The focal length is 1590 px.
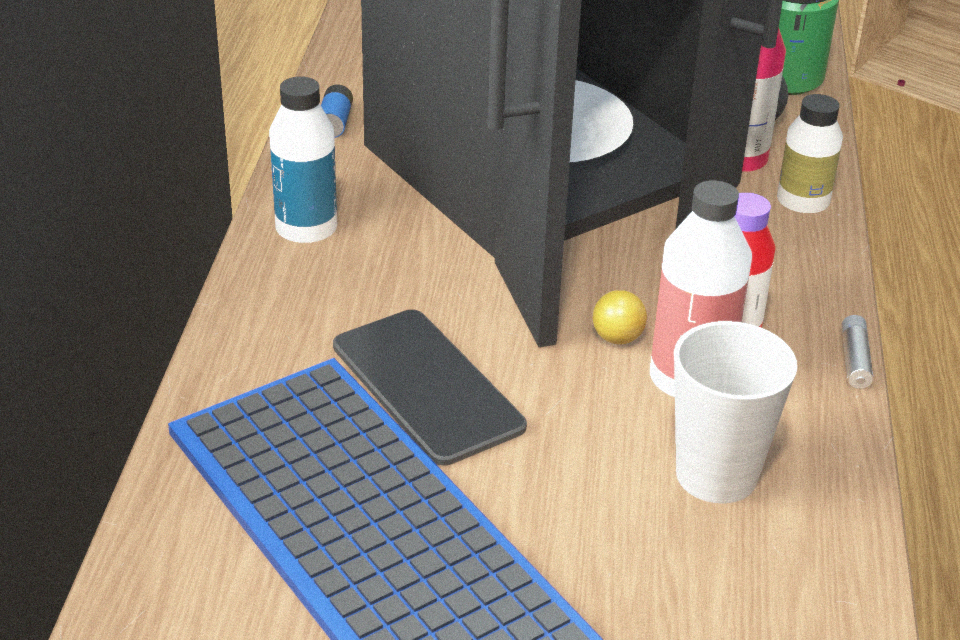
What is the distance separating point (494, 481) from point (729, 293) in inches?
7.99

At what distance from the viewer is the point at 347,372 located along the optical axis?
1120 millimetres

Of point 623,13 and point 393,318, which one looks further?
point 623,13

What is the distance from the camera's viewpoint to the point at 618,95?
4.695ft

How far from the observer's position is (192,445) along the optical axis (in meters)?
1.055

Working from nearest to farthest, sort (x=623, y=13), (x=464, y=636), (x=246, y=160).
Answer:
(x=464, y=636) → (x=623, y=13) → (x=246, y=160)

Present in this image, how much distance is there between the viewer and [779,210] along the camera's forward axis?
1.321 m

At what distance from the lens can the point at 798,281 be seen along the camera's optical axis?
48.93 inches

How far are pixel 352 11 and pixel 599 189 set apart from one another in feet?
1.334

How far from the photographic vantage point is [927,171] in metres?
2.582

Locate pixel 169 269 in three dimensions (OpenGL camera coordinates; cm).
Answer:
(-34.5, 5.6, -176.6)

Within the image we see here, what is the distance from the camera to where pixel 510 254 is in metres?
1.198

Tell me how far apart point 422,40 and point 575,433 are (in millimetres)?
346

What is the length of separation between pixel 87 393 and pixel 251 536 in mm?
574

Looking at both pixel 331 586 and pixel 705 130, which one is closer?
pixel 331 586

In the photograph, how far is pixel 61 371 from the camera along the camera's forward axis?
1445 mm

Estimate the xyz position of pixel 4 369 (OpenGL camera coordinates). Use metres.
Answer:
(-0.391, -0.041, -1.306)
